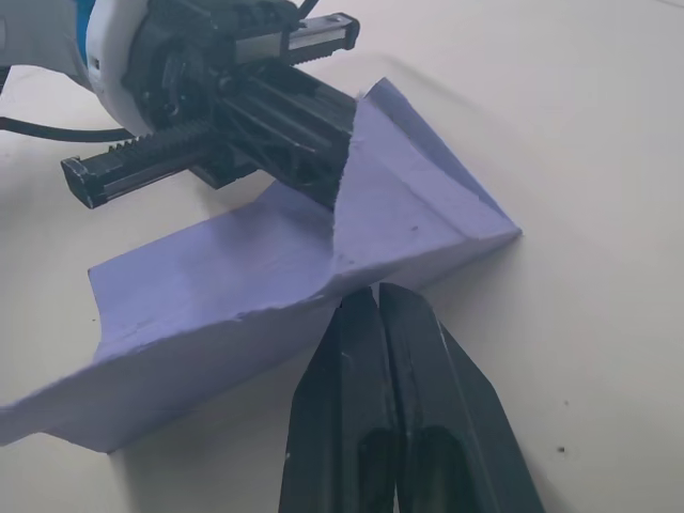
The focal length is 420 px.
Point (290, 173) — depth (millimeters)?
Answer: Roughly 116 mm from the viewpoint.
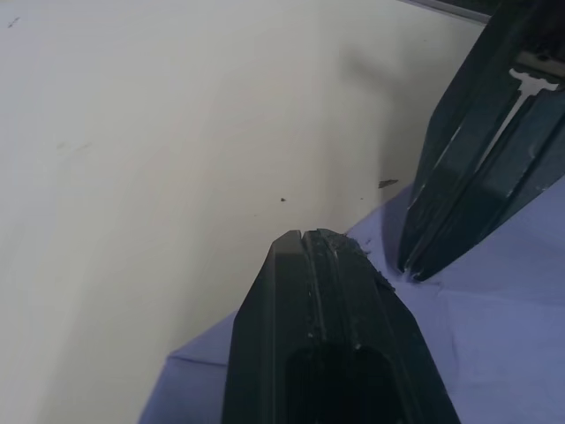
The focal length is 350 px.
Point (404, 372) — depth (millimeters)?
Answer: Roughly 55 mm from the viewpoint.
